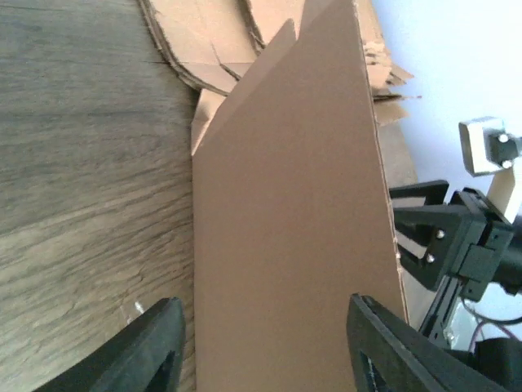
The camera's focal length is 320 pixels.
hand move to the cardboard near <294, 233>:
Right by 1.2 centimeters, then up by 0.1 centimeters, then forward by 4.6 centimeters
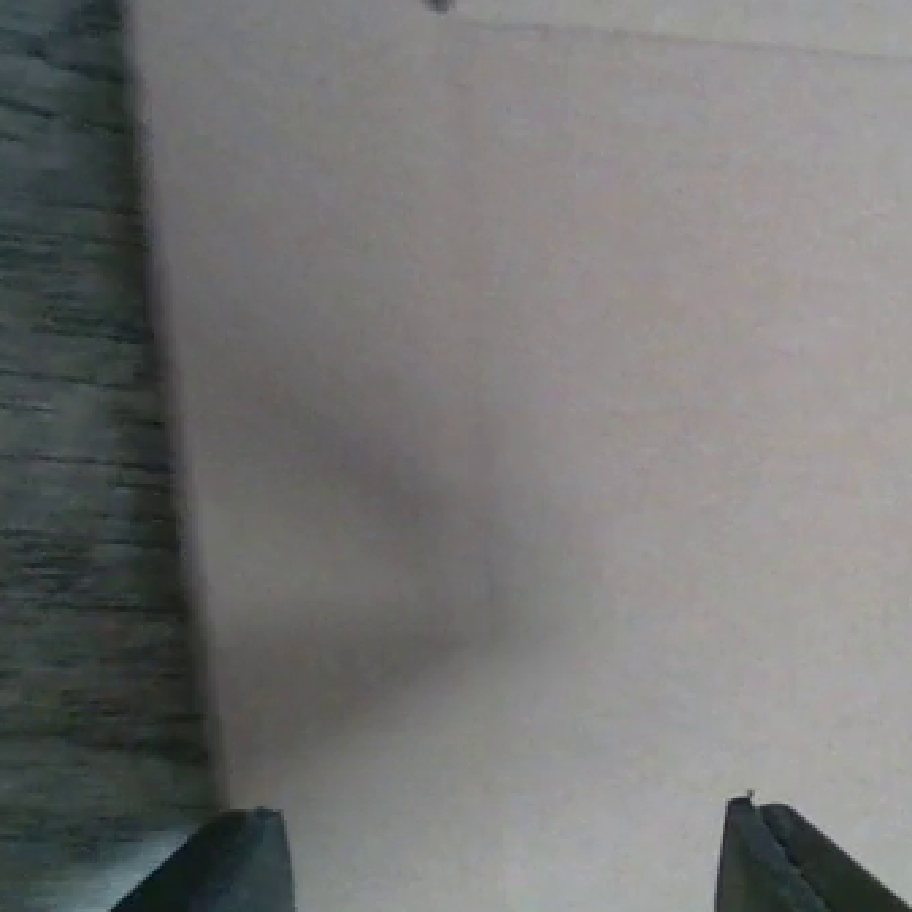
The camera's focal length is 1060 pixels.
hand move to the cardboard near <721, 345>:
Right by 2.5 centimeters, then up by 3.4 centimeters, then forward by 4.8 centimeters
